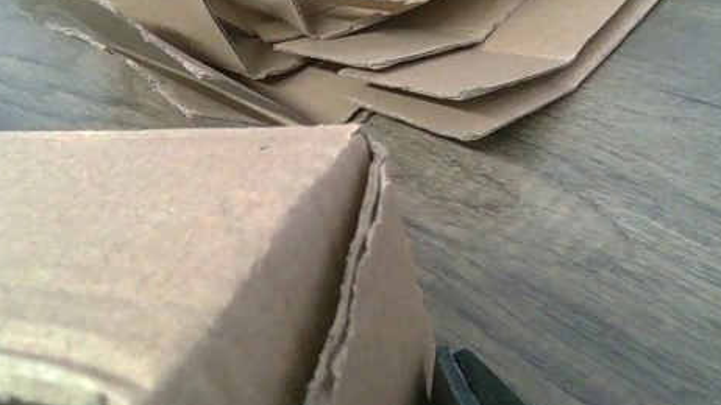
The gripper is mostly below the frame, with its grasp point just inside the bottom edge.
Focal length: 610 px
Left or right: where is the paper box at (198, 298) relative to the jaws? Left.
